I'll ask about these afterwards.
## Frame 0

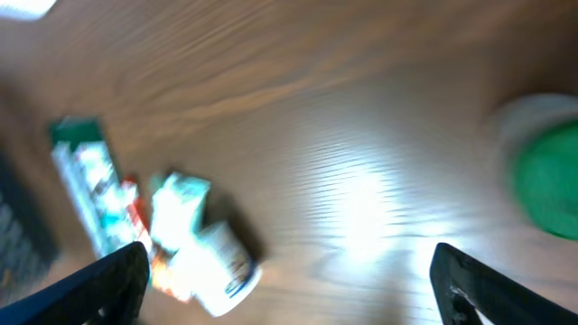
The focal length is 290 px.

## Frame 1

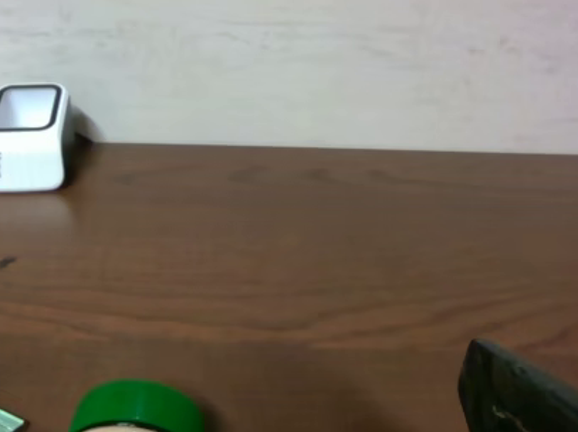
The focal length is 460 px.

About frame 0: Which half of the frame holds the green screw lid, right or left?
right
